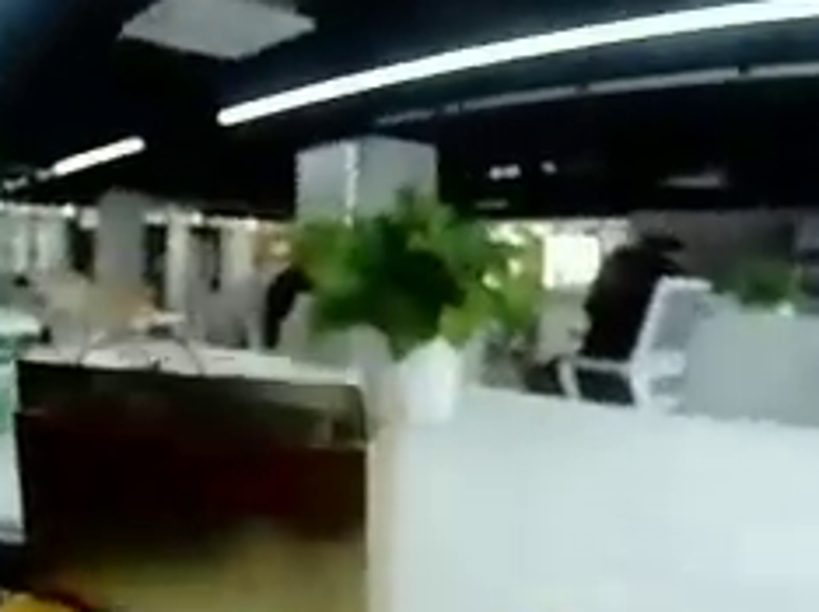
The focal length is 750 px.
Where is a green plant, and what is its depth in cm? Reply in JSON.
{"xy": [421, 274], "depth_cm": 96.3}
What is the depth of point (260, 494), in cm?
21.4
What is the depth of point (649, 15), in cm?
387.5
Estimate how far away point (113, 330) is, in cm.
144.2
